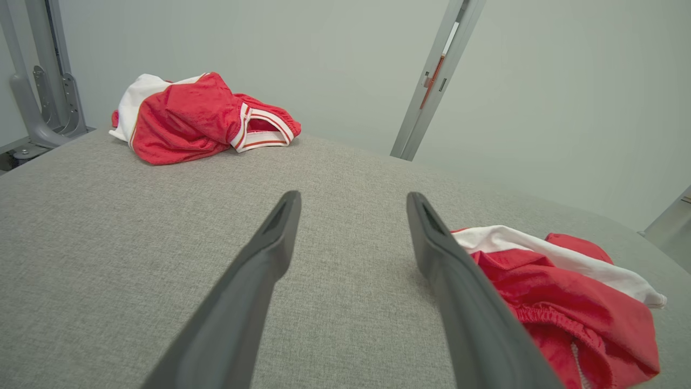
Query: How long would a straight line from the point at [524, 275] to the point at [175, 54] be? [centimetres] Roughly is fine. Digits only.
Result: 88
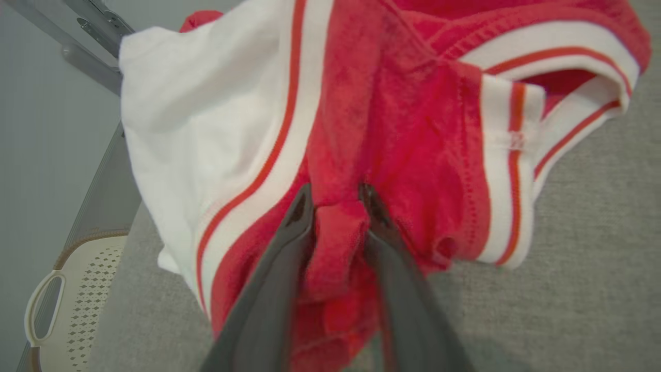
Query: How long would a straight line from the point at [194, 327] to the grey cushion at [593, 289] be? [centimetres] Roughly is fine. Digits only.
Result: 17
